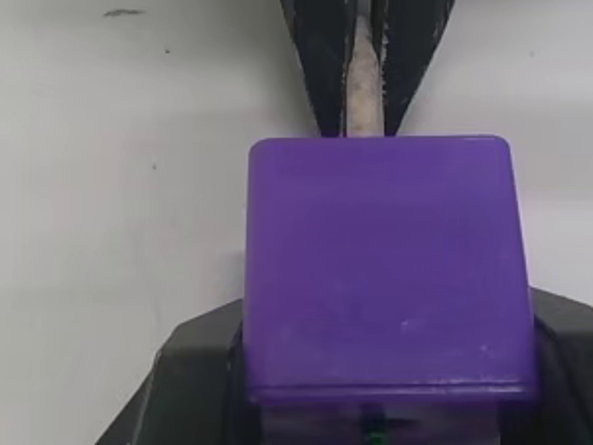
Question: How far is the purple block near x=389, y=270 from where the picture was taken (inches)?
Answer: 3.1

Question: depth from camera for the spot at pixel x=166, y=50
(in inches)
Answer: 5.1

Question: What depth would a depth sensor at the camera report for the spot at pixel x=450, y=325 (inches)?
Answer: 2.9

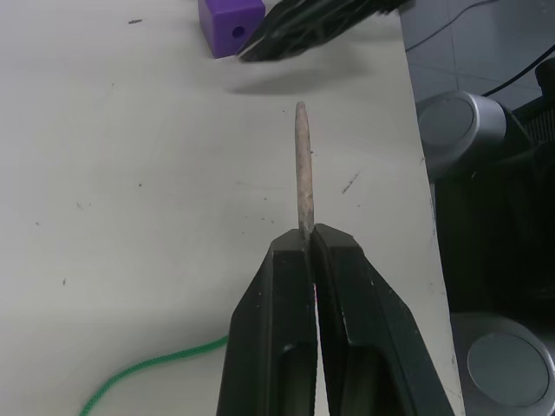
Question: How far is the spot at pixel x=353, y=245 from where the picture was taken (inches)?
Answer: 3.1

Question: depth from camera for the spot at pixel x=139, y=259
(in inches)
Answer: 5.7

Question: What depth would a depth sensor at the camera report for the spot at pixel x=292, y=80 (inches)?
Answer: 7.7

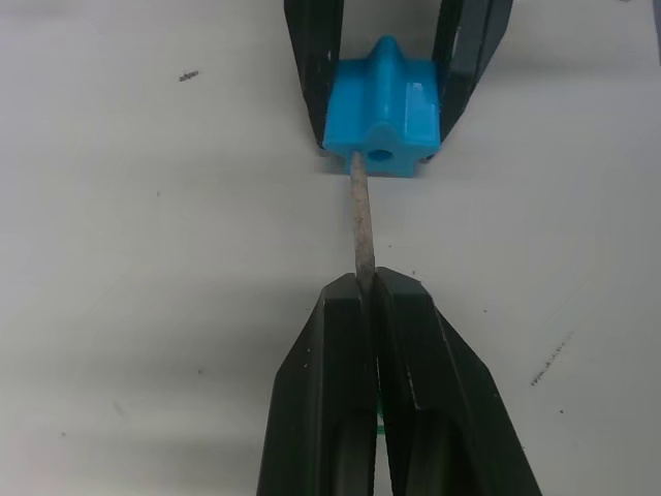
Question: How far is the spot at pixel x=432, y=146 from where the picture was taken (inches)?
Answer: 4.5

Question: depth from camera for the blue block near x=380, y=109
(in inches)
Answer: 4.4

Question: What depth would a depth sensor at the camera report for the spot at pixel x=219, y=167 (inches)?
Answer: 5.6

